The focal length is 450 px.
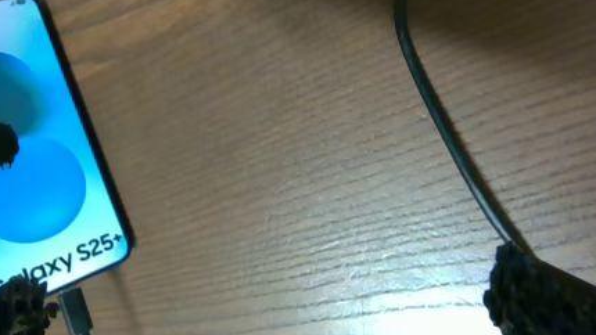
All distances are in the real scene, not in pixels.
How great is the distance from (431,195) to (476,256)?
0.101ft

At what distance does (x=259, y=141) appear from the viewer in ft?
0.707

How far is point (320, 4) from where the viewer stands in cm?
19.6

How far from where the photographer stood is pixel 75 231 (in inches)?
8.93

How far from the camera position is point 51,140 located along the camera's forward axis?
226 millimetres

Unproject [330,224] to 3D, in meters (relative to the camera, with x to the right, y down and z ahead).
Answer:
(0.014, 0.026, 0.214)

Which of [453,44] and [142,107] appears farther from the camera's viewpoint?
[142,107]

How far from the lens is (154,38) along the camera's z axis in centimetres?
22.0

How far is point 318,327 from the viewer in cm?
22.5

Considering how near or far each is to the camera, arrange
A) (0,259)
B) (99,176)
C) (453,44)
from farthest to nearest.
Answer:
(99,176) > (0,259) > (453,44)

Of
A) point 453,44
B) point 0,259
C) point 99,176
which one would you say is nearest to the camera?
point 453,44

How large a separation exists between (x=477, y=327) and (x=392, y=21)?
0.135 meters

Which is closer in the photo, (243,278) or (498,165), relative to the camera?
(498,165)

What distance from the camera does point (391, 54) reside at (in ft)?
0.633

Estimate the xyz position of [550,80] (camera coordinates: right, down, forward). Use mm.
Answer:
(96, -33, 180)

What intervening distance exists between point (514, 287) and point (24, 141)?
22.7 centimetres

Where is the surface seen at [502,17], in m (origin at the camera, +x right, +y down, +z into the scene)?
(0.079, -0.059, 0.180)

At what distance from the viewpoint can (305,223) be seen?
217 millimetres

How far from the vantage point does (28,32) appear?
22.5 centimetres

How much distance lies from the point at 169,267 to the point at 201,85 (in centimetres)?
10.1

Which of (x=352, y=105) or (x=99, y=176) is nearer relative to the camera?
(x=352, y=105)

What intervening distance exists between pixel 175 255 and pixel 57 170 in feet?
0.253

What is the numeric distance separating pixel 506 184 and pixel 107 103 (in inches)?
7.75
